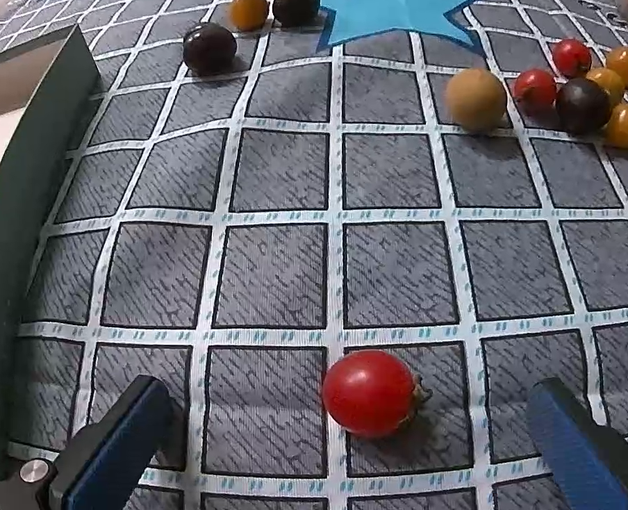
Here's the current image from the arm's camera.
[INFO] red tomato pixel: (371, 394)
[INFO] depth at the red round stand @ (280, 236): Can't see any red round stand.
[INFO] pixel of the checked tabletop: (274, 199)
